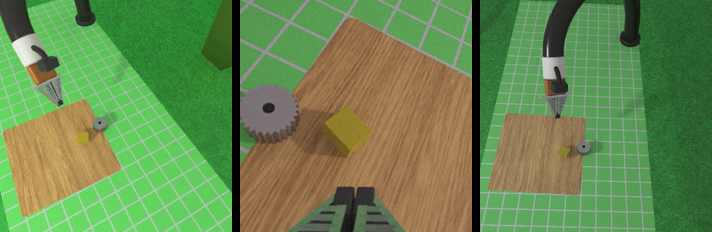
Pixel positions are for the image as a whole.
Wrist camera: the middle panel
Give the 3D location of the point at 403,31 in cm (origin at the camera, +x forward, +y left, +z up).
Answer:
(31.1, -5.8, 10.2)

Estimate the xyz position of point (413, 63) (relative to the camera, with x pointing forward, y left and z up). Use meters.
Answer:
(0.293, -0.066, 0.061)

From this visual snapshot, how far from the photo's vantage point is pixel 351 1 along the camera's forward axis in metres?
0.317

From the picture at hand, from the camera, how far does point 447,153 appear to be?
0.252 meters

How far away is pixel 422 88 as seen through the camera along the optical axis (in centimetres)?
28.0

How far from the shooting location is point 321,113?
0.813 ft

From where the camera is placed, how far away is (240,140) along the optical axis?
22.7 cm

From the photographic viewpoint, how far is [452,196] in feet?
0.769

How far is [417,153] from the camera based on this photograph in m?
0.247

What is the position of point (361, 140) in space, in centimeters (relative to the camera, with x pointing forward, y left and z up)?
(22.0, -0.5, -2.1)

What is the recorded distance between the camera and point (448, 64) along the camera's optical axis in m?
0.302

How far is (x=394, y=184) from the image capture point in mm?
230
